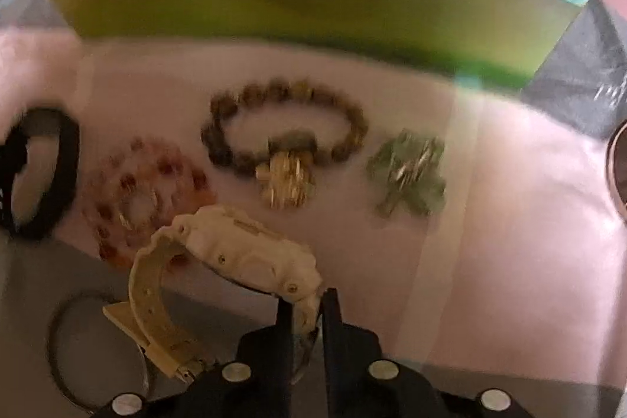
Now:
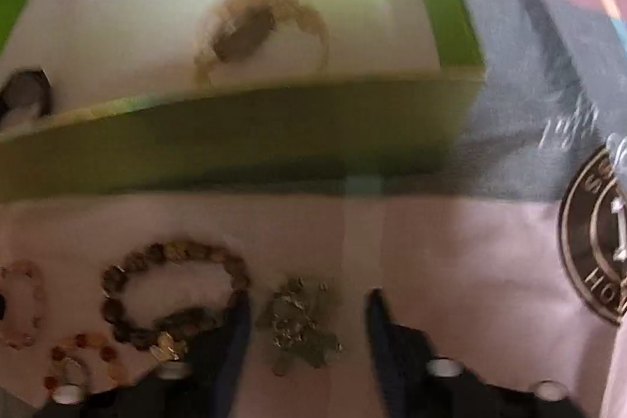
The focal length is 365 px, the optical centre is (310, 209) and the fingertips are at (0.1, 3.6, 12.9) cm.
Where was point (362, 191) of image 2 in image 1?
[465, 83]
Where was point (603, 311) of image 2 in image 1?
out of view
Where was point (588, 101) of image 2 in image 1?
out of view
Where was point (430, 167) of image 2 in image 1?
[516, 84]
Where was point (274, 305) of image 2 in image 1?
[392, 148]
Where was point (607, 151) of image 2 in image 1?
out of view
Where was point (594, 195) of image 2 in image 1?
out of view
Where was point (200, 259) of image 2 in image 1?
[323, 102]
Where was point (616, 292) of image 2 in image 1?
out of view
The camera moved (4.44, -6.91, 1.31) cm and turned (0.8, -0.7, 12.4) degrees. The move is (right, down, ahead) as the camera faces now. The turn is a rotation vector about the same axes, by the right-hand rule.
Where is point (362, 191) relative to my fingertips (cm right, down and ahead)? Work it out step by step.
Match in image 1: (465, 83)
Lens distortion: too large to triangulate
Depth ≈ 15.4 cm
Right of the camera = (x - centre x) * depth / focal length = (362 - 310) * 15.4 / 365 = 2.2 cm
Down from the camera = (y - centre y) * depth / focal length = (191 - 209) * 15.4 / 365 = -0.8 cm
Offset = (right, down, depth) - fingertips = (2.2, -0.8, 15.4) - (0.1, 3.6, 12.9) = (2.1, -4.4, 2.5) cm
Between the fingers? no
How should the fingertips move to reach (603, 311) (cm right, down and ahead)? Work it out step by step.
Match in image 1: out of view, so can't triangulate
Depth ≈ 11.5 cm
Right of the camera ≈ 12.7 cm
Down from the camera ≈ 4.4 cm
Offset = (right, down, depth) - fingertips = (12.7, 4.4, 11.5) - (0.1, 3.6, 12.9) = (12.6, 0.8, -1.4) cm
Between the fingers? no
